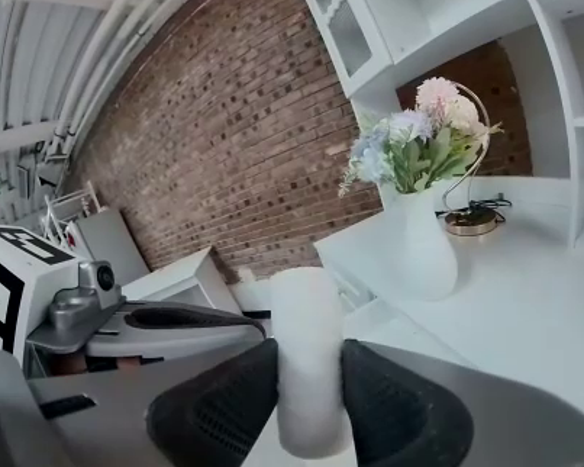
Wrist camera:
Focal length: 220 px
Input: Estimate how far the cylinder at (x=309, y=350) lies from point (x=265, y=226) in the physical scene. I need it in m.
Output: 1.46m
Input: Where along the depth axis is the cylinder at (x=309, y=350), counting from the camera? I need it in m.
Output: 0.09m
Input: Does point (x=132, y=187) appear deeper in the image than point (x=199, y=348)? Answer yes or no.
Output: yes
